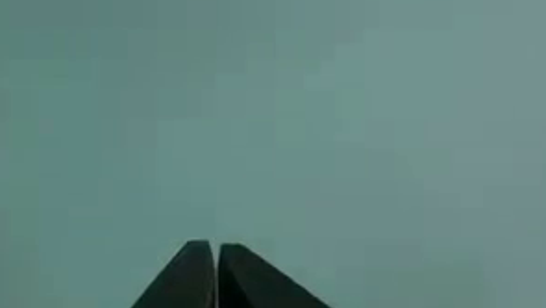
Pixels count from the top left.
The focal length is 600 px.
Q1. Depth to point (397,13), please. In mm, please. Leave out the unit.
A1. 222

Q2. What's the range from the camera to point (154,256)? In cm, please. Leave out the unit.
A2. 24.2

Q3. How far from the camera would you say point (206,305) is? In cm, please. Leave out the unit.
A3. 7.8

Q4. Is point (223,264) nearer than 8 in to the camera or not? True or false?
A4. true

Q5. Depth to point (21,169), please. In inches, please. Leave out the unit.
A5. 7.9

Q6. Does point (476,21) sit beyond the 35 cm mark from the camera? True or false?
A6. false

